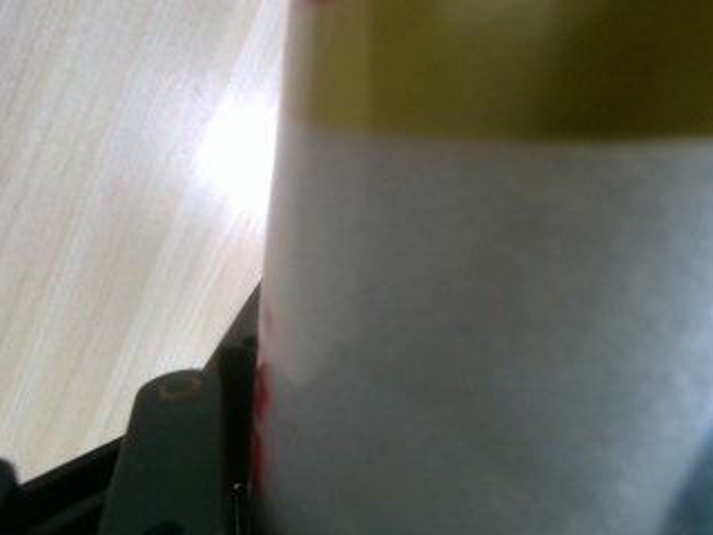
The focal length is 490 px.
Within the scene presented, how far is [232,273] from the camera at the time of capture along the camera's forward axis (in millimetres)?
315

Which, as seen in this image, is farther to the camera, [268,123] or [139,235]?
[268,123]

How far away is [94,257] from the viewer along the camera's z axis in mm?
203

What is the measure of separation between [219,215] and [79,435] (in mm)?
130

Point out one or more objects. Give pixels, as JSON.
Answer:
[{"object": "bag", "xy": [531, 335]}]

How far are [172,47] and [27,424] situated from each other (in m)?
0.166

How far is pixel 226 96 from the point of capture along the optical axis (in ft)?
0.787

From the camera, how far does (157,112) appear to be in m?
0.203

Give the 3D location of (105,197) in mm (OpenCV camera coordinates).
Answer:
(-99, -28, 196)

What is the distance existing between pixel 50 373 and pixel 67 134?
10.1 centimetres

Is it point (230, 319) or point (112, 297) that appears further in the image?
point (230, 319)

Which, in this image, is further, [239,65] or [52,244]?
[239,65]

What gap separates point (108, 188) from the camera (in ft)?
0.641

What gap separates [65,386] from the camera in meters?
0.218

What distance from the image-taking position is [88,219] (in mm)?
192

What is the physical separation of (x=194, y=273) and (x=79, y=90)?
0.126m

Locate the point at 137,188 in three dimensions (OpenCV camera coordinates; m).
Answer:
(-0.093, -0.034, 0.209)

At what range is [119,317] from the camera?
231 mm
